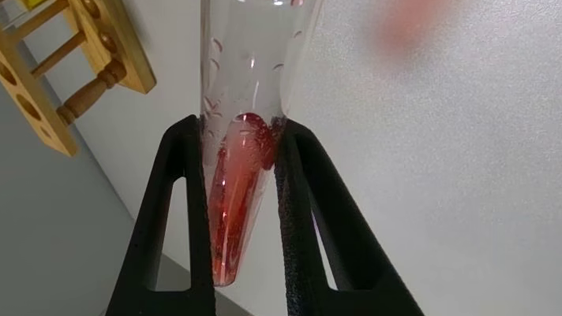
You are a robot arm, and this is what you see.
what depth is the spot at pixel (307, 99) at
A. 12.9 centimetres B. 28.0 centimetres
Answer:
B
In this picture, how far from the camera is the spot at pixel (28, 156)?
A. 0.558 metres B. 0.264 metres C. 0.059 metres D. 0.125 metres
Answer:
A
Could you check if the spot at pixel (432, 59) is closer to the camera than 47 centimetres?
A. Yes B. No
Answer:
A
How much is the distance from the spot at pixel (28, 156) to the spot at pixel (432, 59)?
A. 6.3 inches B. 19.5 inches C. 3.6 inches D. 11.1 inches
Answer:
B
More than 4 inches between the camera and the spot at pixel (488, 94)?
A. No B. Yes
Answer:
B
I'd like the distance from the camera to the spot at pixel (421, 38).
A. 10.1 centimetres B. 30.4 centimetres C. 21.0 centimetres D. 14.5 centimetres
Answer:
C
